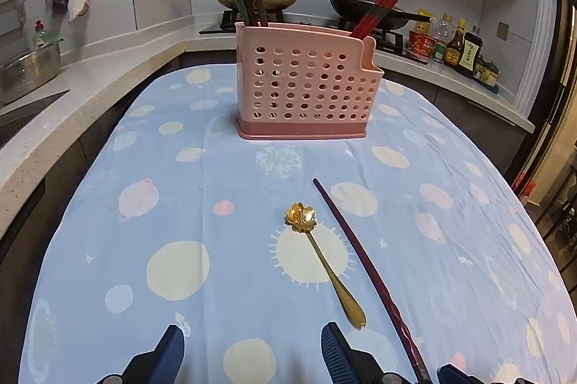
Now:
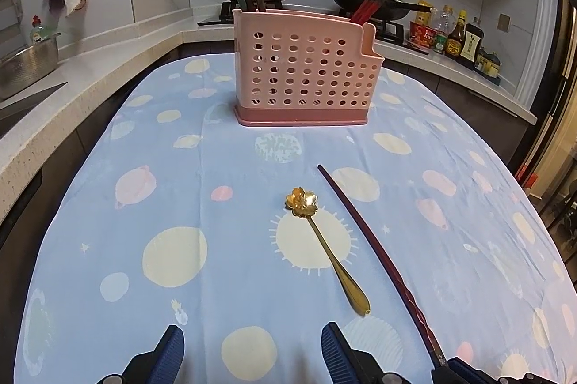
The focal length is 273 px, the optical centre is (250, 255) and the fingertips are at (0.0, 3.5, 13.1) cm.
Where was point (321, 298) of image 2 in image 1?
[319, 310]
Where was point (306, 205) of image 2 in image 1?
[305, 220]
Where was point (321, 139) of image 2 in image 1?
[321, 153]
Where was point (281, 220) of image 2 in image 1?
[281, 235]
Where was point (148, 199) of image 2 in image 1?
[152, 211]
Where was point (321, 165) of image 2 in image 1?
[317, 180]
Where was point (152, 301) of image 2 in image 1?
[154, 311]
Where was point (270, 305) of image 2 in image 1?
[271, 317]
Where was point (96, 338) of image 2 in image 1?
[100, 347]
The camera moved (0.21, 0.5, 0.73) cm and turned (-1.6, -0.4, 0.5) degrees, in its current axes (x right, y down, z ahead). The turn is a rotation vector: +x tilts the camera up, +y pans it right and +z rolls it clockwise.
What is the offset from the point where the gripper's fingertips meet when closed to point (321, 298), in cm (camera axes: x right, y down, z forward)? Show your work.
Same point in image 1: (319, 310)
Lens distortion: small
Without the rotation = (319, 310) rotated by (1.6, 0.4, -0.5) degrees = (321, 302)
Shift in y = 302 - 298 = 4 px, too small to triangulate
Estimated depth ≈ 18.2 cm
Right of the camera ≈ 4.9 cm
Down from the camera ≈ 3.0 cm
Offset = (right, down, depth) - fingertips = (4.9, 3.0, 18.2) - (0.0, 3.5, 13.1) = (4.9, -0.5, 5.1) cm
Between the fingers? no
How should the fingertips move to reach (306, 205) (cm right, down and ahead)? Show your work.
Same point in image 1: (305, 220)
Lens distortion: small
Without the rotation = (305, 220) rotated by (1.6, 0.4, -0.5) degrees = (307, 212)
Shift in y = 212 - 205 = 7 px, too small to triangulate
Estimated depth ≈ 21.9 cm
Right of the camera ≈ 4.6 cm
Down from the camera ≈ -4.2 cm
Offset = (right, down, depth) - fingertips = (4.6, -4.2, 21.9) - (0.0, 3.5, 13.1) = (4.6, -7.7, 8.8) cm
Between the fingers? no
